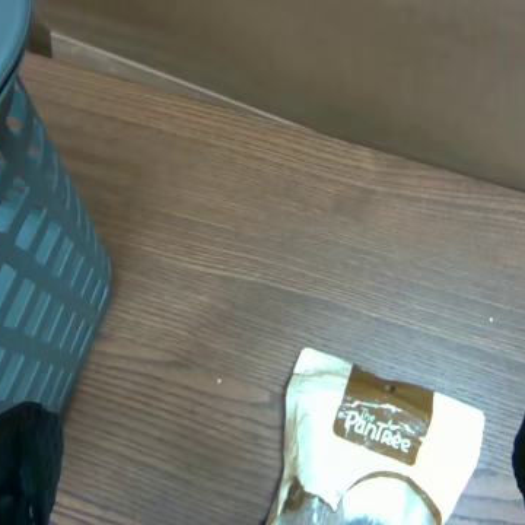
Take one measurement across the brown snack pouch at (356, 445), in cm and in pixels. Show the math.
Real size ≈ 14.8 cm
Endpoints: (284, 435), (475, 463)
Size in pixels = √((475 − 284)² + (463 − 435)²) = 193 px
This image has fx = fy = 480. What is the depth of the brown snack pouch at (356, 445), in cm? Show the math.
Distance from the camera = focal length × real size / size in pixels = 480 × 14.8 / 193 = 36.8 cm
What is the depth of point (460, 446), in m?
0.364
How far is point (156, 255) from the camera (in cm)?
42.9
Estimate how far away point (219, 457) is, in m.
0.370
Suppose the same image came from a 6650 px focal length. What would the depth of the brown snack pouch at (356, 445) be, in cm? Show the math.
Distance from the camera = focal length × real size / size in pixels = 6650 × 14.8 / 193 = 509.9 cm
